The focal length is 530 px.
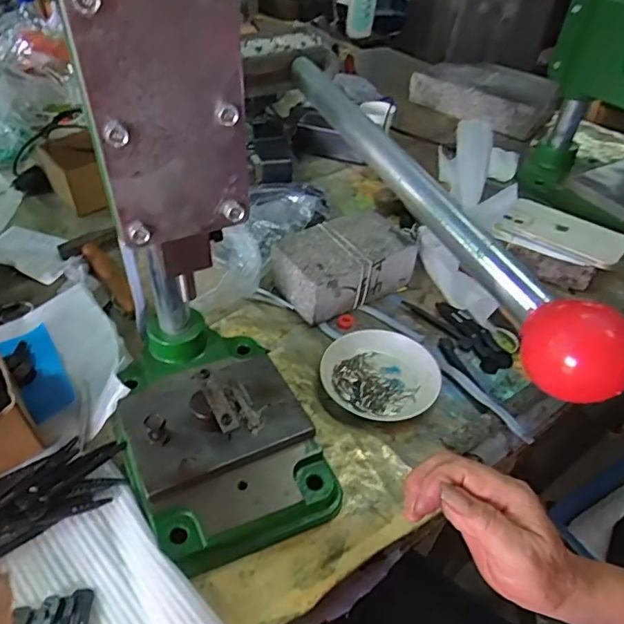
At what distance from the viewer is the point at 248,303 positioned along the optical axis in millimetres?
639

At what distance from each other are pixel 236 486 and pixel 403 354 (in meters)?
0.245

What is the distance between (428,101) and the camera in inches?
42.65

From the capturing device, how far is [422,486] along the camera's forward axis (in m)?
0.321

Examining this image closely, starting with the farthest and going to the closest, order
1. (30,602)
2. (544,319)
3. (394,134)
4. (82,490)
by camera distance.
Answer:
(394,134) → (82,490) → (30,602) → (544,319)

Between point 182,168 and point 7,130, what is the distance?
74.9cm

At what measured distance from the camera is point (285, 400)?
0.476 meters

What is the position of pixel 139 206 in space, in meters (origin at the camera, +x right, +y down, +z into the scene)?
(-0.094, -0.056, 0.284)

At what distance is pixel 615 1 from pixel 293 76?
57.7 cm

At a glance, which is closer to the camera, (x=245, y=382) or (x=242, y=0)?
(x=242, y=0)

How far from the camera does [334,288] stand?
1.945 feet

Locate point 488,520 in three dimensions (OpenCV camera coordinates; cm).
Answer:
(9.8, 11.7, 29.8)

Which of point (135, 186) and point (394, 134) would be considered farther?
point (394, 134)

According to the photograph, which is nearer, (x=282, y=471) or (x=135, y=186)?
(x=135, y=186)

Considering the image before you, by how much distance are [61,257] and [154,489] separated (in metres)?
0.407

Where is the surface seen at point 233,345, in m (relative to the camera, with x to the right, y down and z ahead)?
(-0.084, 0.036, 0.551)

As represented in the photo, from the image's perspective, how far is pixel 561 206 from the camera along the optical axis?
0.745 m

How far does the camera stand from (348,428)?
51.1 centimetres

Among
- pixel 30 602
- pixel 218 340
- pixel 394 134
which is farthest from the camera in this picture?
pixel 394 134

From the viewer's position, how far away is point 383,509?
0.451m

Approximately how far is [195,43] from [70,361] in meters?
0.384

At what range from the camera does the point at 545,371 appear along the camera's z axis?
188 mm

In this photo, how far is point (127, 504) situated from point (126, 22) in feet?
1.166
